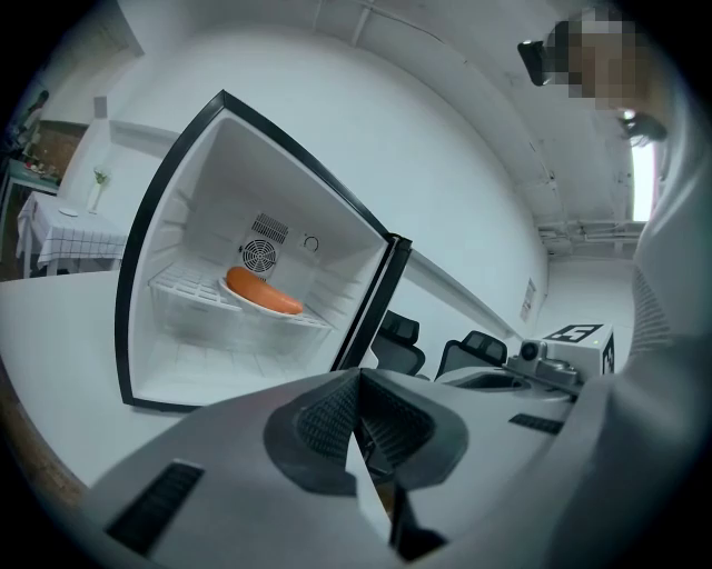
Question: Compared to the surface at x=272, y=355, how much farther from the lens is the surface at x=450, y=276?
Answer: It's 73.7 cm farther away.

Question: distance the surface at x=364, y=335 and the orange sausage at x=263, y=291
Answer: It's about 23.0 cm.

Question: Determine whether the orange sausage at x=263, y=291 or the surface at x=358, y=310 is closer to the camera.
Answer: Looks like the orange sausage at x=263, y=291.

Question: Is the surface at x=294, y=188 more in the foreground than the surface at x=364, y=335? (yes/no)
Answer: Yes

Question: Tell me how far into the scene the surface at x=412, y=400 sits, measured from the camera.
Answer: It's roughly 6.8 cm from the lens.

Question: How far does the surface at x=349, y=242 lie from the point of view of this shot?
Answer: The surface at x=349, y=242 sits about 42.2 cm away.

